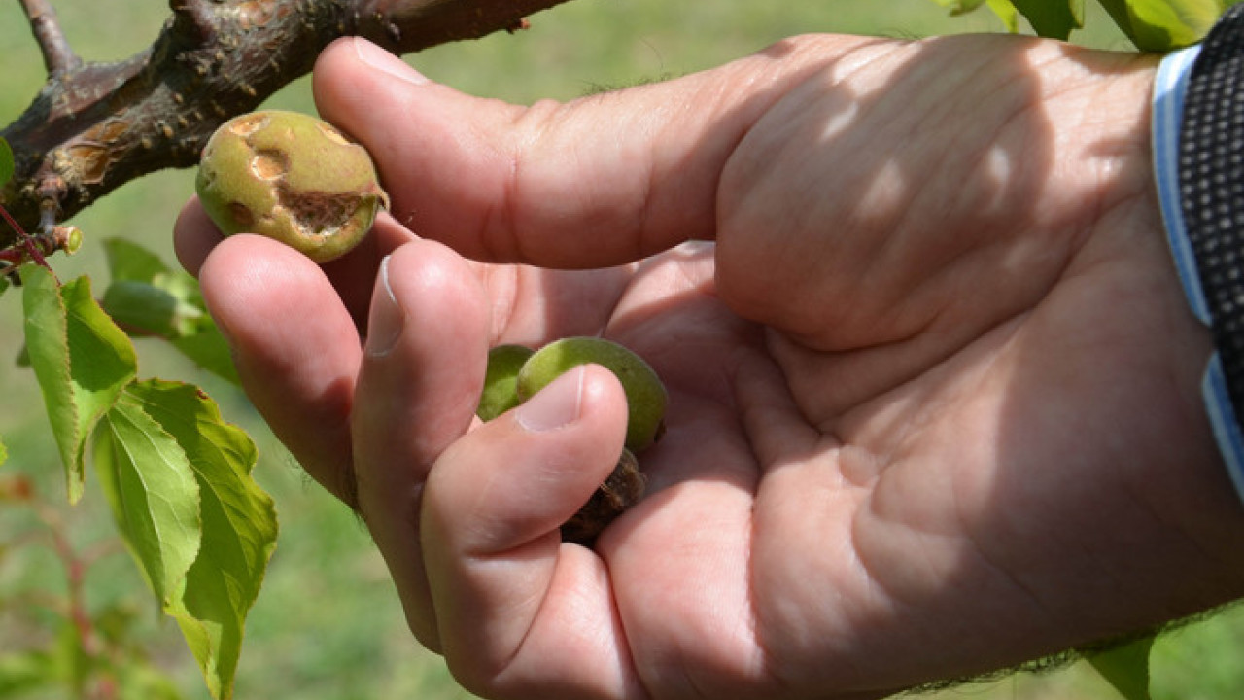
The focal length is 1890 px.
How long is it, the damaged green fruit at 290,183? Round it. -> 0.03 meters
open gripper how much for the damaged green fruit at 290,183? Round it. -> 0.02 meters
